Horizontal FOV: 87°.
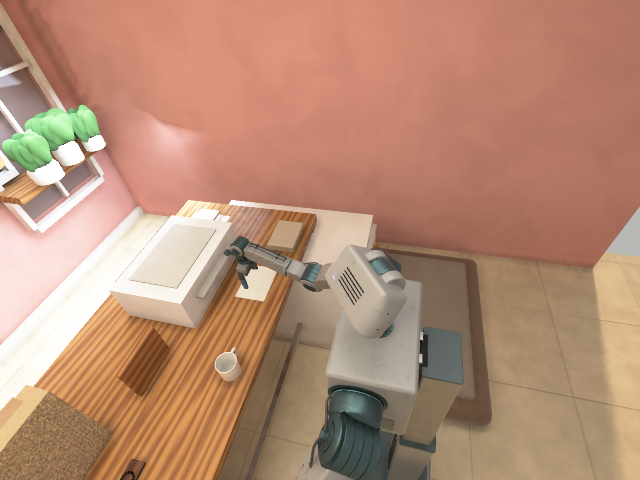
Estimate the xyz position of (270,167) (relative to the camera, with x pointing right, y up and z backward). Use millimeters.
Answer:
(-404, 591, -2742)

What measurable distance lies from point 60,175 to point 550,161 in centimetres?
326.1

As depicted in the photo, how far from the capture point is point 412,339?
74.1 cm

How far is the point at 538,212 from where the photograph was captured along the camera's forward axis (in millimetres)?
2436

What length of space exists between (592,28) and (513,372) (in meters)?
1.944

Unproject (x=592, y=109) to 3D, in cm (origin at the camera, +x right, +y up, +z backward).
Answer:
(154.3, 73.9, -190.4)

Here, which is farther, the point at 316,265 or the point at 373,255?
the point at 316,265

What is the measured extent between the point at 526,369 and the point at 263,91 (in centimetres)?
250.9

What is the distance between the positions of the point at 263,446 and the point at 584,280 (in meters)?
2.588

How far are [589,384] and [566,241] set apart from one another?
3.376ft

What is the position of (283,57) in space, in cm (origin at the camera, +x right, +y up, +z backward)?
(-23.0, 114.9, -211.7)

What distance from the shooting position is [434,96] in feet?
6.760

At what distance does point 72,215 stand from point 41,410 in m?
2.328

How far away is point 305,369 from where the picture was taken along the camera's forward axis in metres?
2.232

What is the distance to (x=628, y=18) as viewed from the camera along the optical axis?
160.6cm

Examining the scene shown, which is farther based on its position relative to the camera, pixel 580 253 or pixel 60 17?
pixel 580 253

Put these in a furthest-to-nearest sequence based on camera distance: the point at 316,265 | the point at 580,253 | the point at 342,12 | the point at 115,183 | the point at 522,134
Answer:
the point at 115,183 → the point at 580,253 → the point at 522,134 → the point at 342,12 → the point at 316,265

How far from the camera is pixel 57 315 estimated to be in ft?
8.823

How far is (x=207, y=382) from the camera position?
4.645ft

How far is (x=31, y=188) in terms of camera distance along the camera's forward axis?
2253 millimetres

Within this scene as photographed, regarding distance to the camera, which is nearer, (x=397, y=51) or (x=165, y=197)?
(x=397, y=51)

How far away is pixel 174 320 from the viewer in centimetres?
160.4

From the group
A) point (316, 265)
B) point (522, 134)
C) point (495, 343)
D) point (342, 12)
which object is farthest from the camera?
point (495, 343)
